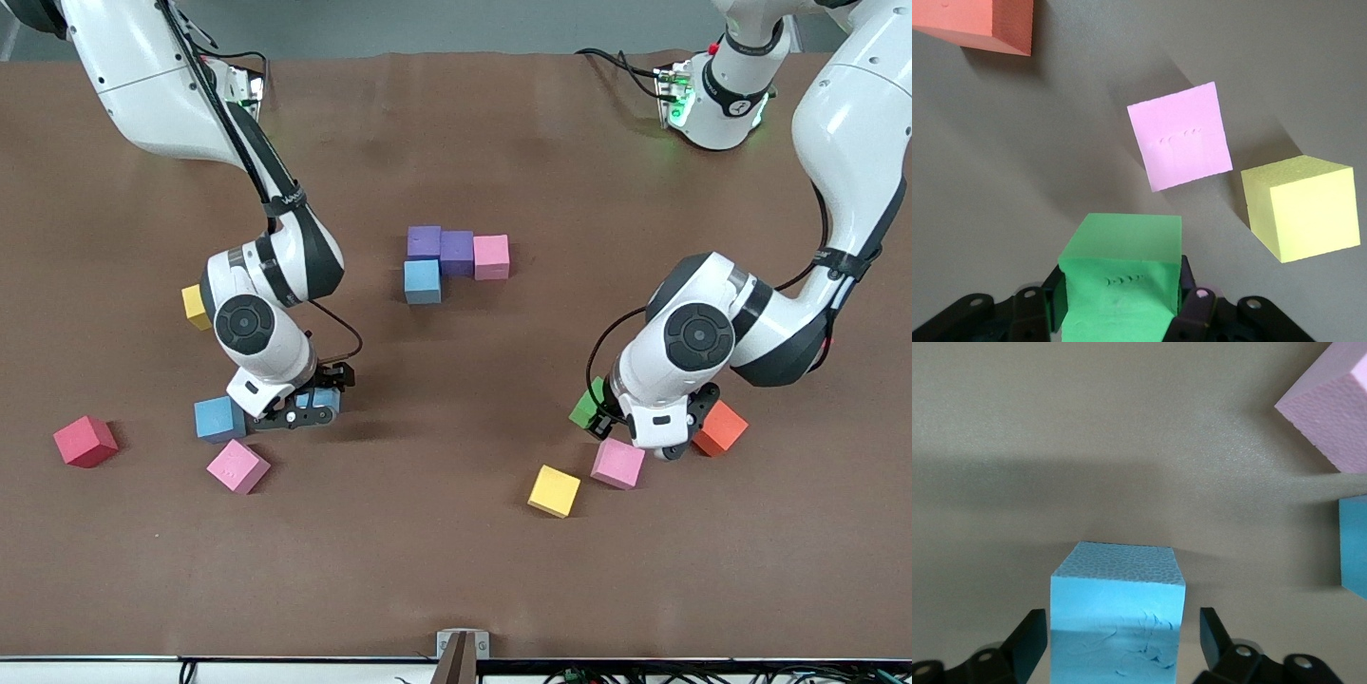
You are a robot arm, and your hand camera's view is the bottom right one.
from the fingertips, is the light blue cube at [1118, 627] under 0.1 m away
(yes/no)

Yes.

